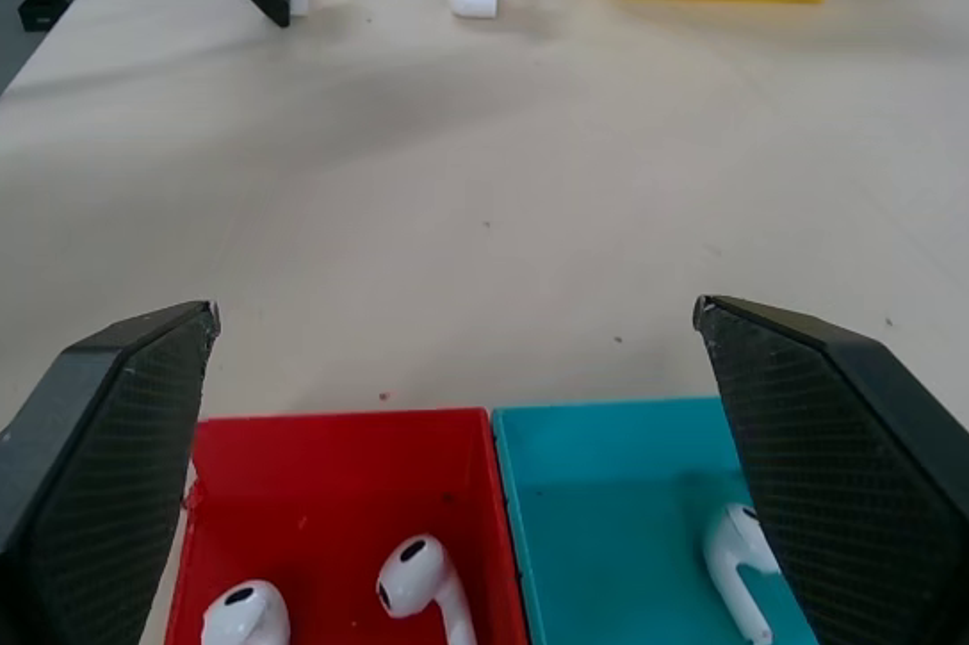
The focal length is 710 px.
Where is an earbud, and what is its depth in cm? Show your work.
Position in the image: (248, 619)
Endpoints: (202, 637), (289, 637)
Span in the image = 289 - 202 = 87 px
Physical span ≈ 1.9 cm
Depth = focal length × physical span / span in the image = 710 × 1.9 / 87 = 15.5 cm
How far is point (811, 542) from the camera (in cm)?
7.5
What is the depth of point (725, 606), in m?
0.173
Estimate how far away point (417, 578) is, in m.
0.160
